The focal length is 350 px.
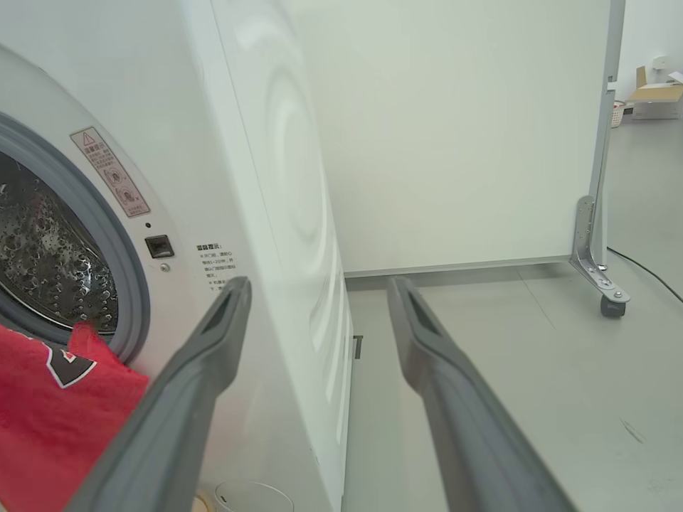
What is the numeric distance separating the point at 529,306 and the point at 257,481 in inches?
26.54

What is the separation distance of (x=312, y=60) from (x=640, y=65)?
253.2 cm

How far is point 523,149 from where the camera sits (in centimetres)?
75.7

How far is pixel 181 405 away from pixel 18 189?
44.0 centimetres

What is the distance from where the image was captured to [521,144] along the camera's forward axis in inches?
29.57

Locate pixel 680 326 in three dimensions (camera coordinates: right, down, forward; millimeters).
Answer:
(630, 132, 689)

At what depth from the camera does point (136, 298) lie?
303 mm

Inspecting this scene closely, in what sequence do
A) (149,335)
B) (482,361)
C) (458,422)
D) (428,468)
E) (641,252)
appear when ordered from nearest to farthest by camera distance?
(458,422) < (149,335) < (428,468) < (482,361) < (641,252)

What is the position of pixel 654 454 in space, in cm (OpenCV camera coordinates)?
(42.1, 26.7, 49.0)

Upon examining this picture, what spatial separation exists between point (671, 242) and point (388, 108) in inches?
32.34

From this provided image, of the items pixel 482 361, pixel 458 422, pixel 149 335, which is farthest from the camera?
pixel 482 361

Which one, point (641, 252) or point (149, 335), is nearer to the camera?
point (149, 335)

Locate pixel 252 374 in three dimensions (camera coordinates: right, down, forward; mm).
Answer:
(-82, 109, 316)

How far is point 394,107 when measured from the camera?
728 mm

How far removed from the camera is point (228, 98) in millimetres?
238

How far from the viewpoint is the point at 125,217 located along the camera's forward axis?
0.268 m

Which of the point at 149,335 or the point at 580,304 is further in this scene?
the point at 580,304

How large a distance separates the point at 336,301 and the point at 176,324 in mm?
317

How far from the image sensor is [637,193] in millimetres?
1248

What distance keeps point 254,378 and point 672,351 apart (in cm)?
73.0

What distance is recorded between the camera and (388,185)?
31.85 inches

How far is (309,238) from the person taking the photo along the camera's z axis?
43.8cm

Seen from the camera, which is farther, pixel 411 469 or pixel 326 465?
pixel 411 469
